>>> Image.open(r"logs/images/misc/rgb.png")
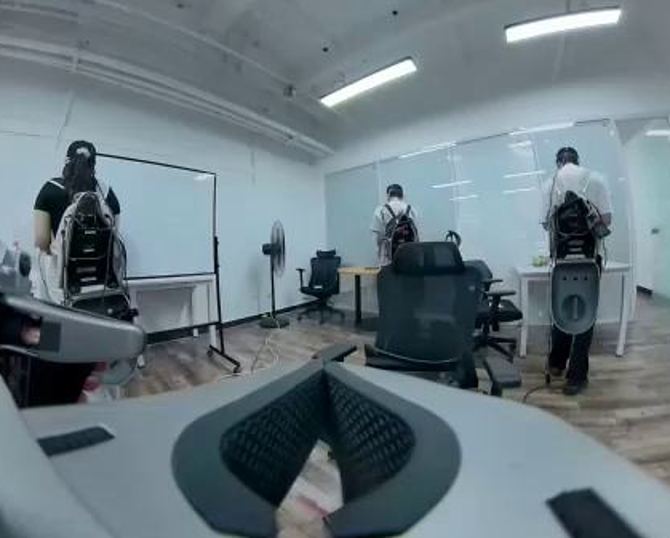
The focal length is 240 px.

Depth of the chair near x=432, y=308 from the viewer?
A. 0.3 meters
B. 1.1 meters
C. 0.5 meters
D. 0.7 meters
B
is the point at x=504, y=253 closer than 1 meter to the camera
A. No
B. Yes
A
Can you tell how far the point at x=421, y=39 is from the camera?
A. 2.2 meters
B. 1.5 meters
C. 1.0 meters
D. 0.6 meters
A
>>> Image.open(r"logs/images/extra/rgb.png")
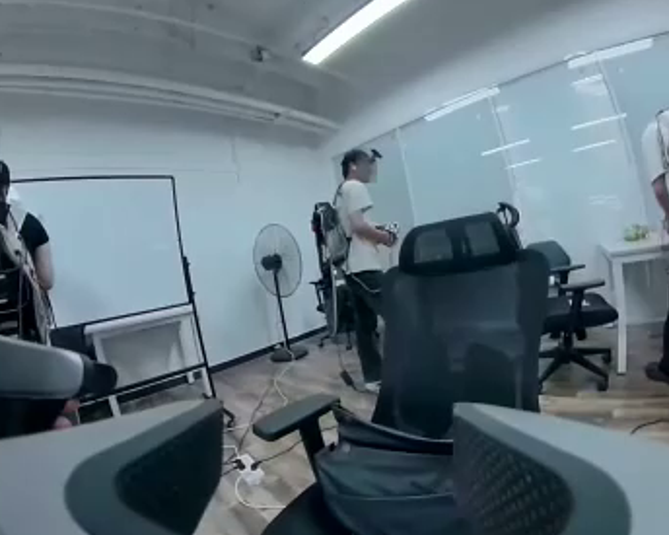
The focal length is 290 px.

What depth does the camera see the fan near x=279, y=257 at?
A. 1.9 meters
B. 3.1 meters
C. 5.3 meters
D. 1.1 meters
B
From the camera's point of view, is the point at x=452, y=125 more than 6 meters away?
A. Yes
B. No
B
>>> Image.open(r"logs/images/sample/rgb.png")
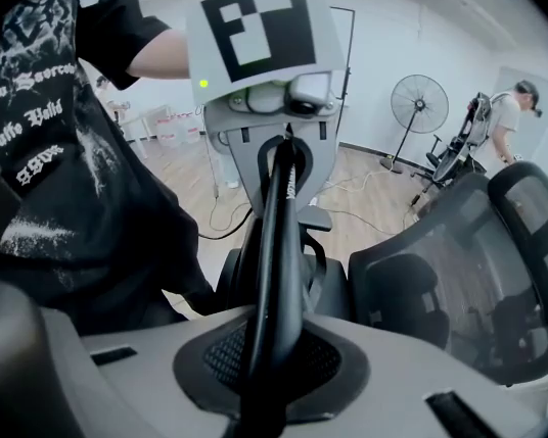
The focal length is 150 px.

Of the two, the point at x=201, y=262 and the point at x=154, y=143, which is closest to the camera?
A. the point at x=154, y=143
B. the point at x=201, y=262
B
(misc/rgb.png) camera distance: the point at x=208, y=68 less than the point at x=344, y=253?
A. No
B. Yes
B
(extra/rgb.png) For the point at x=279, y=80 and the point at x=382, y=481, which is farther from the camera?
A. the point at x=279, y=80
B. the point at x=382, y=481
A
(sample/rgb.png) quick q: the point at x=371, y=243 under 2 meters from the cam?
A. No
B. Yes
B
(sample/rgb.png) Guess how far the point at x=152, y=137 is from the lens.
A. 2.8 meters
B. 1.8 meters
A
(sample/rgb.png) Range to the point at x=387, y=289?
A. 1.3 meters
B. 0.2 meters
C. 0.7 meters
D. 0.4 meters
D
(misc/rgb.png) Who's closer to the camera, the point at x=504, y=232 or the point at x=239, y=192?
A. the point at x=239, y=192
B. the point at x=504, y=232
B
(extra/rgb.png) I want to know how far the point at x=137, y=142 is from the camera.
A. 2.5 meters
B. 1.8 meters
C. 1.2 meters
A
